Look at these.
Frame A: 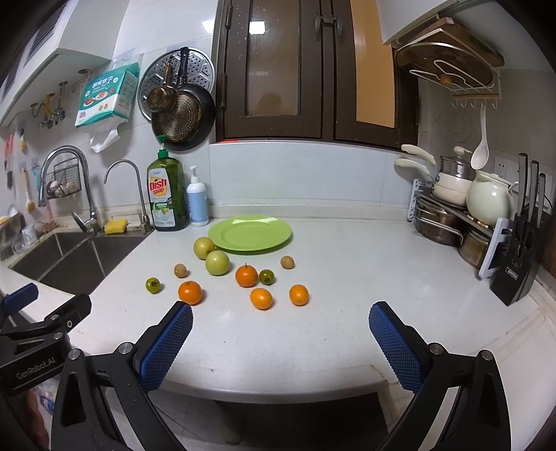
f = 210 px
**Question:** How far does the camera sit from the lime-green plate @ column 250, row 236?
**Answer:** 56.6 cm, roughly.

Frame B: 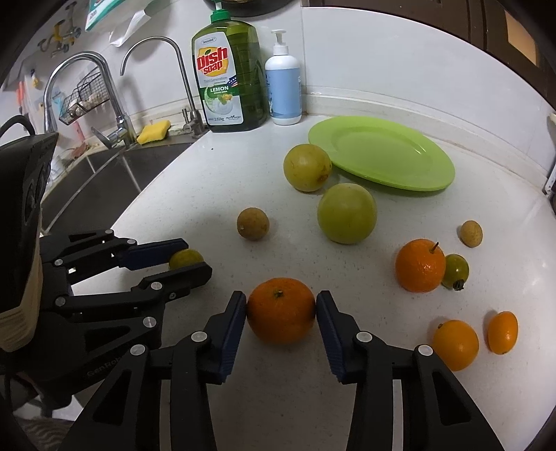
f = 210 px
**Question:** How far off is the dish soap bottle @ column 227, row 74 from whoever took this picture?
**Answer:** Its depth is about 26.4 cm.

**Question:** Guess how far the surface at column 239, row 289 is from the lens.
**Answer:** The camera is 15.6 cm from the surface at column 239, row 289.

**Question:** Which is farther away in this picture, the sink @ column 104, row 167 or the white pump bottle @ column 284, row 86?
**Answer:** The sink is the more distant one.

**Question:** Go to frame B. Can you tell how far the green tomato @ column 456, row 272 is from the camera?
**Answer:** I'd estimate 12.3 cm.

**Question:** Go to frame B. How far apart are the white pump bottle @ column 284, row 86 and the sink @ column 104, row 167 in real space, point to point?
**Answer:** Around 52.2 cm.

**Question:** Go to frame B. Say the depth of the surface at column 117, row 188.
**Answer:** Close to 48.3 cm.

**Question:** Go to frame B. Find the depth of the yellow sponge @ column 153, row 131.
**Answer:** It's 43.0 cm away.

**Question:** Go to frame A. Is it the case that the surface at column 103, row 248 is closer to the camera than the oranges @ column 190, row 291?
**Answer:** no

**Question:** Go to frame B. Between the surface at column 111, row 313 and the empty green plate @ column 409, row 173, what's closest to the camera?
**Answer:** the surface at column 111, row 313

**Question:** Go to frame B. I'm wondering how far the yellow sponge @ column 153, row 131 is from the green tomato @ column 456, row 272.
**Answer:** Around 63.3 cm, point to point.

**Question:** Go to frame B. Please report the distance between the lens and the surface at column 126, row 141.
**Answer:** Roughly 45.7 cm.

